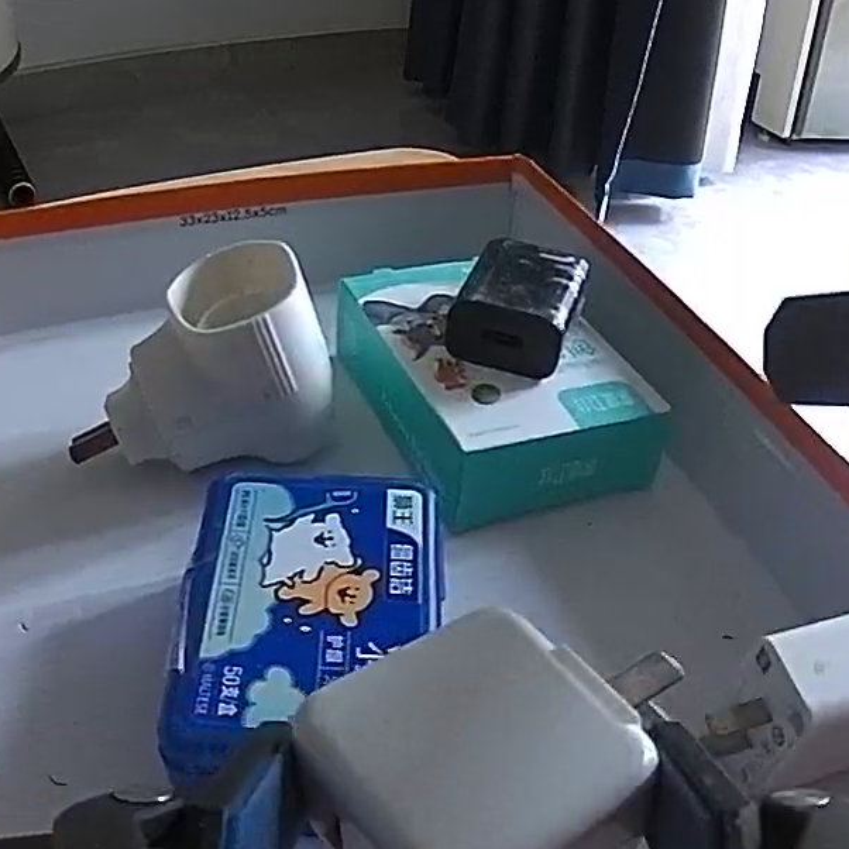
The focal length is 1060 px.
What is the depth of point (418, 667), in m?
0.14
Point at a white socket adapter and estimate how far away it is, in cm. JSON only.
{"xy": [233, 364], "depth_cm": 26.8}
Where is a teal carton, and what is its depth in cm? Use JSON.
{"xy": [522, 420], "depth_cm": 28.6}
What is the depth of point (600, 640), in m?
0.27
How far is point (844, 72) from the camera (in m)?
1.60
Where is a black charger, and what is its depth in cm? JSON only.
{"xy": [518, 301], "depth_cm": 29.3}
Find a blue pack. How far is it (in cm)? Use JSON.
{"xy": [303, 597], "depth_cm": 22.6}
